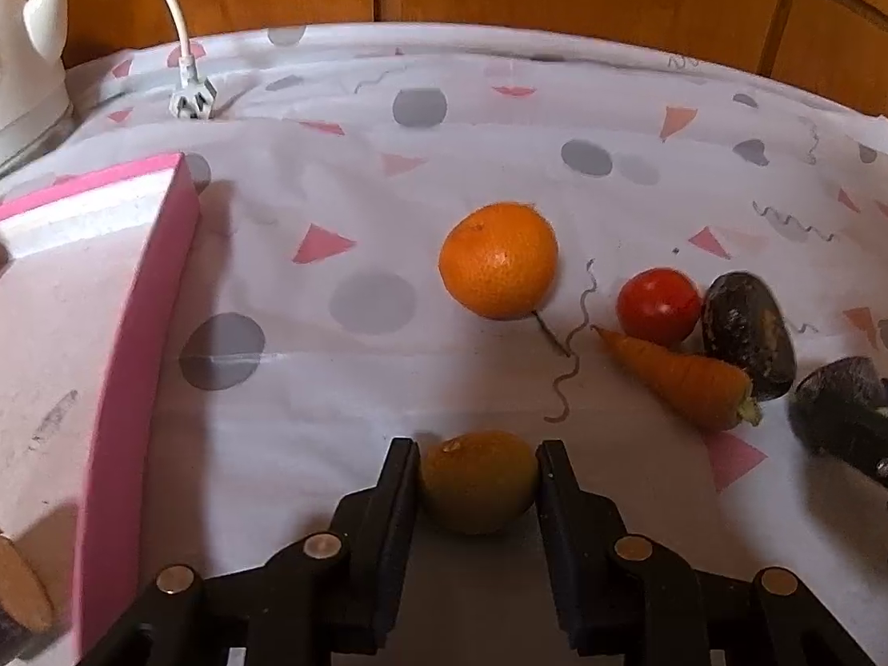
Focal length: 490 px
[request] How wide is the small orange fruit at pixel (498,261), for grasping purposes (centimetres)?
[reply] About 3.9 centimetres.
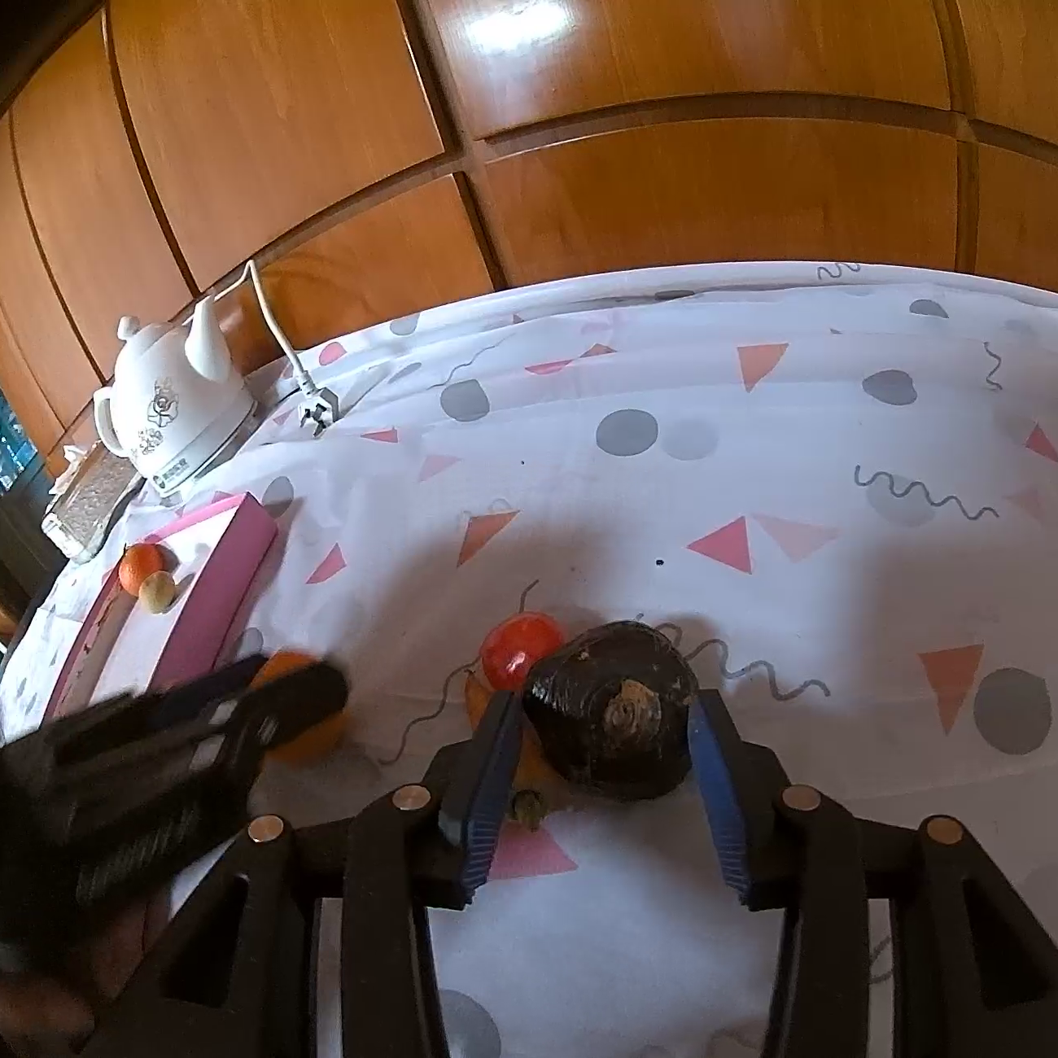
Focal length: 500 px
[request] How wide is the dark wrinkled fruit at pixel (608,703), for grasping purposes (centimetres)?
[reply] About 4.4 centimetres.
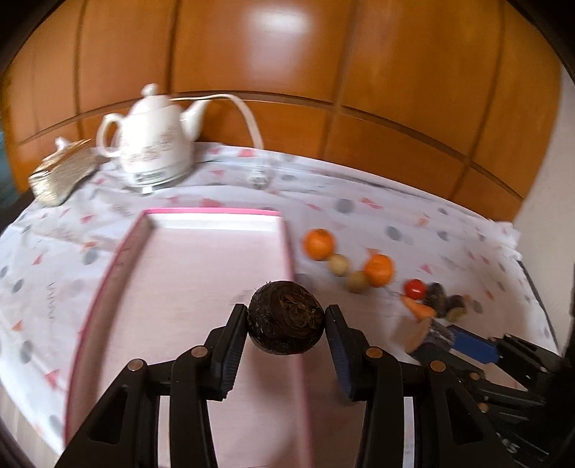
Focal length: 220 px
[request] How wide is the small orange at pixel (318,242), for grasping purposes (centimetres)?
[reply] About 3.8 centimetres.
